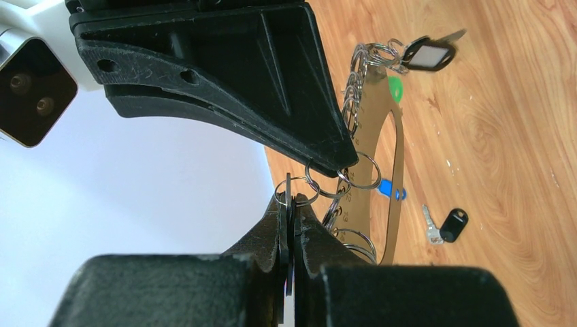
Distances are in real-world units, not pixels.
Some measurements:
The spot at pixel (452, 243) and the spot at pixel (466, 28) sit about 10 in from each other.
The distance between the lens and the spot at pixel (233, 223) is 29 in.
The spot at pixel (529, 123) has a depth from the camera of 11 in.
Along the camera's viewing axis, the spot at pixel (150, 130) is 28 in out.
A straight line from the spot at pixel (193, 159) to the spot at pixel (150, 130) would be 5 in long.
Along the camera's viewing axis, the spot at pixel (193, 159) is 29 in out.
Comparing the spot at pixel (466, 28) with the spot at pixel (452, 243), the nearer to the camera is the spot at pixel (466, 28).
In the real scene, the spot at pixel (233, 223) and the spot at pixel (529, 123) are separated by 25 in, point to point.
